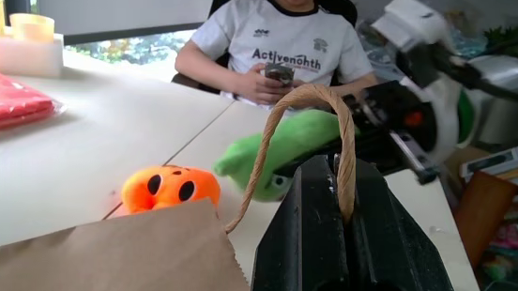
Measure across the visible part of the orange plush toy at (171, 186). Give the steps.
True size: about 9.4 cm
Edges: (122, 191), (218, 183)
Size in pixels = sqrt((218 - 122)^2 + (191 - 183)^2) = 96 px
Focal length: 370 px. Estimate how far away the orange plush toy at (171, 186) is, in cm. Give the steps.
Distance from the camera = focal length * true size / size in pixels = 370 * 9.4 / 96 = 36.2 cm
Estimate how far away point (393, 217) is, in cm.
6.6
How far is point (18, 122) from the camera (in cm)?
45.0
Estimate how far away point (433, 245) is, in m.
0.066
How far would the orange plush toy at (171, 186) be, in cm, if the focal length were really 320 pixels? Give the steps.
Distance from the camera = focal length * true size / size in pixels = 320 * 9.4 / 96 = 31.3 cm
